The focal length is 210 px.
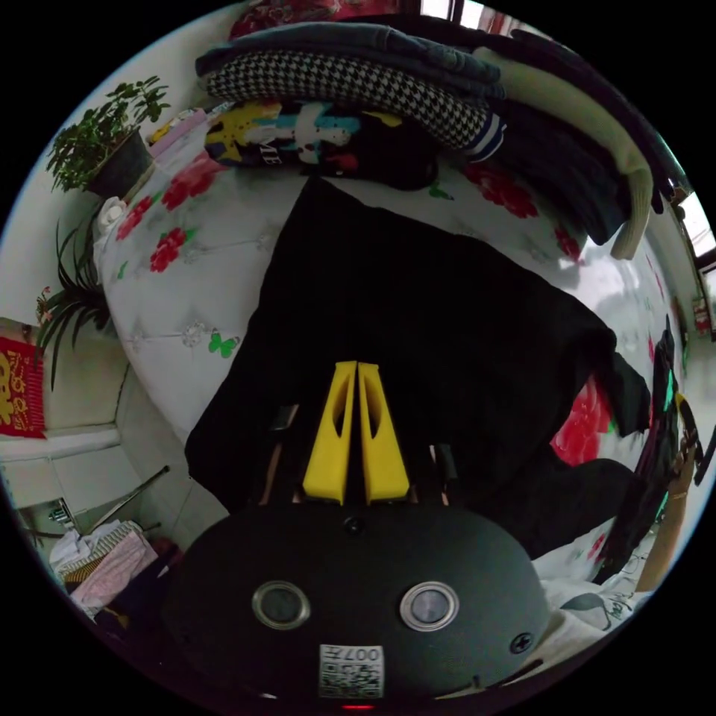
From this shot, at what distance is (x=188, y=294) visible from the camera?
0.702 feet

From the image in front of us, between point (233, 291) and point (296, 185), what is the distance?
18.2cm

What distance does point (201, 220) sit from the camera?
8.94 inches

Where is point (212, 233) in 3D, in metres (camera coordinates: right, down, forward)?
(-0.218, -0.191, 0.225)

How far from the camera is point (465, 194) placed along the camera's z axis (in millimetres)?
235

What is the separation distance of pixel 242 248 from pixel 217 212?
109 millimetres

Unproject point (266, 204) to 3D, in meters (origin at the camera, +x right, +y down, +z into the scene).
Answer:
(-0.134, -0.225, 0.229)

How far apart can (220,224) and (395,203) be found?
0.253 meters

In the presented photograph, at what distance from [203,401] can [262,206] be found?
0.884 ft

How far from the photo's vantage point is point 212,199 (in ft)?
0.757

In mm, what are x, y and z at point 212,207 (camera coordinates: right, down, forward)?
(-240, -251, 229)

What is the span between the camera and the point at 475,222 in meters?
0.230

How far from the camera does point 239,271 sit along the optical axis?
21.9 centimetres

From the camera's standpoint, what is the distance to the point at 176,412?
199 millimetres

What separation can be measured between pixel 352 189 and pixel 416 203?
9.1 centimetres

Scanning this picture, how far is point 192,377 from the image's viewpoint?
202 millimetres

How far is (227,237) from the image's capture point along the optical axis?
0.734ft
